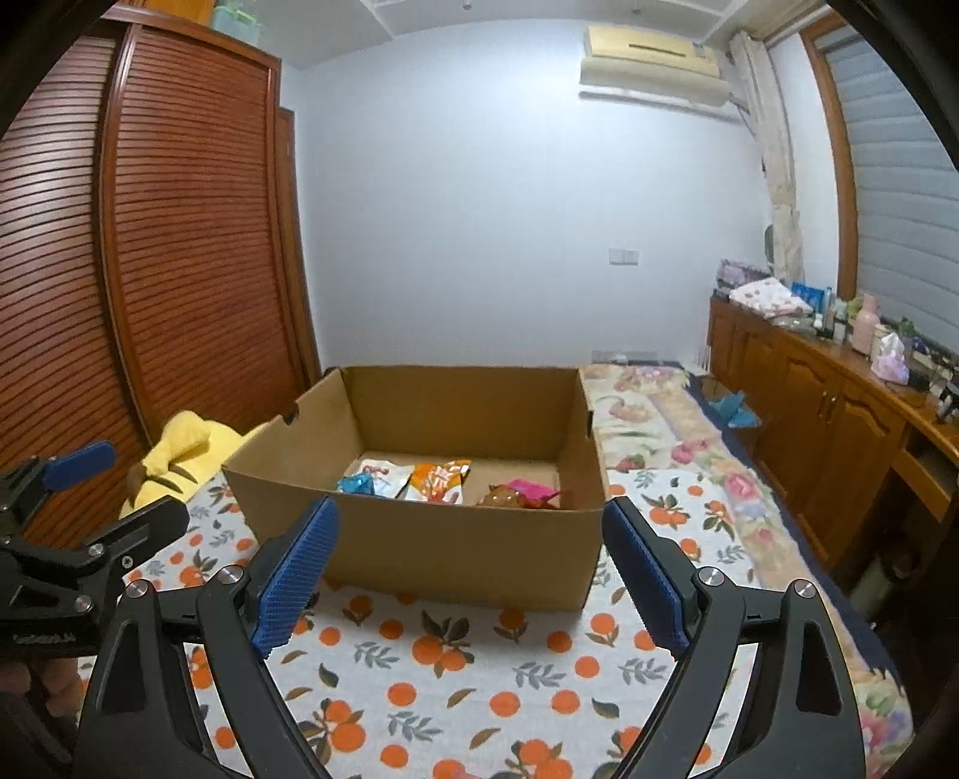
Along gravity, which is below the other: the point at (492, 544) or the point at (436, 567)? point at (436, 567)
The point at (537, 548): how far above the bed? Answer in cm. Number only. 8.6
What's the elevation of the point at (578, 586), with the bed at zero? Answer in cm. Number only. 4.1
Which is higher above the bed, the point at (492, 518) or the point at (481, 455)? point at (492, 518)
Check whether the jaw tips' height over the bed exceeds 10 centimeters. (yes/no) yes
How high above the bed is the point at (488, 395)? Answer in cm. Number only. 8.4
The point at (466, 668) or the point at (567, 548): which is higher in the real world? point at (567, 548)
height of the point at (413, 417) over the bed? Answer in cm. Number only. 5.1
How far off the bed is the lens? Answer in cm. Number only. 27.7
